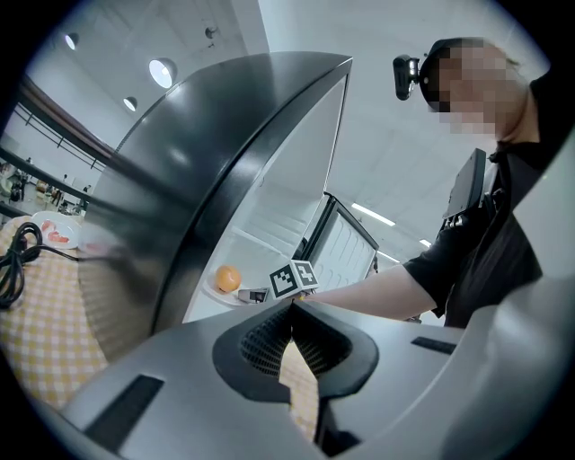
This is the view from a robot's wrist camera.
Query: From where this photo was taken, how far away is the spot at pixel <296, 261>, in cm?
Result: About 28.1 centimetres.
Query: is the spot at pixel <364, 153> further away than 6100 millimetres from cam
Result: No.
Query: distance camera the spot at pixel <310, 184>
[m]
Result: About 0.410 metres.
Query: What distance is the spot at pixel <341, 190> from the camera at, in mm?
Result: About 3992 millimetres.
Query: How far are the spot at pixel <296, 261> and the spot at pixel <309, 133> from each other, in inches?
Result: About 10.4 inches.
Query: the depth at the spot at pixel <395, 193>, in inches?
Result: About 117.3 inches.
